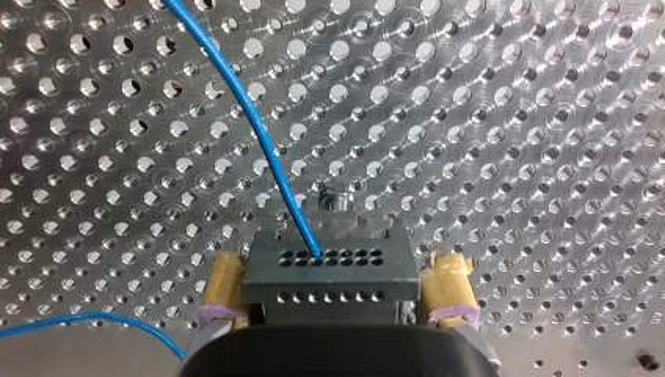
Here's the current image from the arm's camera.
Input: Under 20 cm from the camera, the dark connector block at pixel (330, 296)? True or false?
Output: true
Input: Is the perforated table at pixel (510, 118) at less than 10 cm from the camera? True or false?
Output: false
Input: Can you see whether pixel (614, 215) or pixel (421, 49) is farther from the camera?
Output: pixel (614, 215)
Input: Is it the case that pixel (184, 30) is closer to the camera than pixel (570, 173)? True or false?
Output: true
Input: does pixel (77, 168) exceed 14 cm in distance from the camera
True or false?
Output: true
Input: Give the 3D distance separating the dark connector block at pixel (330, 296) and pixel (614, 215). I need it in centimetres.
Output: approx. 21.3 cm
